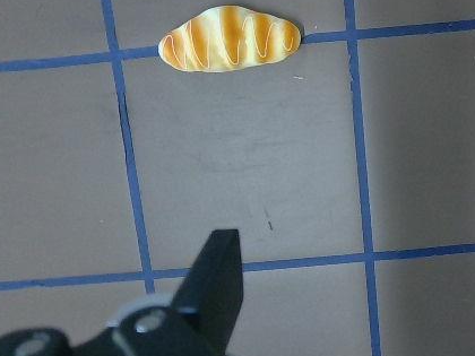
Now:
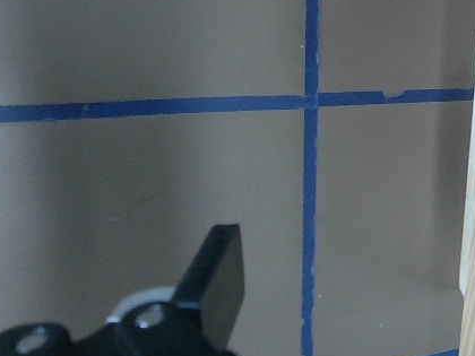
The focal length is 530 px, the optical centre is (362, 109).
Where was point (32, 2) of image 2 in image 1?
out of view
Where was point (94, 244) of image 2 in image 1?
[452, 112]
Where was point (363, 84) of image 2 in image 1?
out of view
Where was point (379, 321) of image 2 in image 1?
out of view
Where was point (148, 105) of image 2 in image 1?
out of view
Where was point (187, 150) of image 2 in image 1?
out of view
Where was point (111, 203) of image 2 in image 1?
[462, 85]
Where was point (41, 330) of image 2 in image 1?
on the gripper
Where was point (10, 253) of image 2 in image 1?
[407, 115]
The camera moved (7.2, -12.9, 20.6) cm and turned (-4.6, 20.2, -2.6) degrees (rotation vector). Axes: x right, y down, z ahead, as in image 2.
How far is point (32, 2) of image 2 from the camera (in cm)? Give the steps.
In image 1: out of view, so can't triangulate
Estimated depth ≈ 29.8 cm
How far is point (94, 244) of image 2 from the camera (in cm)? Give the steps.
In image 1: (452, 112)
Lens distortion: small
With the camera's turn undone = (452, 112) rotated by (4.6, -20.2, 2.6) degrees = (264, 69)
Disparity in y = 69 − 244 = -175 px
Pixels from centre = 69 − 109 = -40 px
Depth = (focal length × move down − pixels from centre × move ahead) / disparity = (530 × (-12.9) − (-40) × 20.6) / (-175) = (-6837 − (-824)) / (-175) = -6013 / (-175) = 34.4 cm
